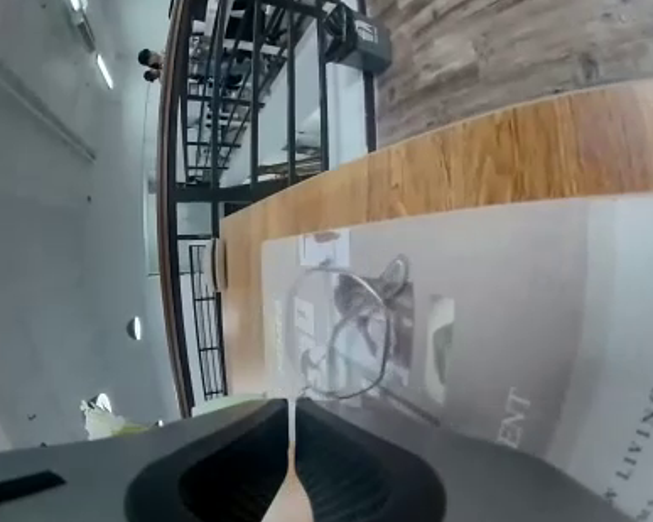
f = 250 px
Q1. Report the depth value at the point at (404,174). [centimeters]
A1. 13.4

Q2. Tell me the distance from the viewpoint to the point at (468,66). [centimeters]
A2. 80.0

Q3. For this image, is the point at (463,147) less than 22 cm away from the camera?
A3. yes

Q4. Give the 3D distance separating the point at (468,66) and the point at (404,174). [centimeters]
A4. 108.1

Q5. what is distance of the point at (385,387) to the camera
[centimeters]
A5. 9.7

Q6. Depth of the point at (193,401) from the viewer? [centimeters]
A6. 103.8

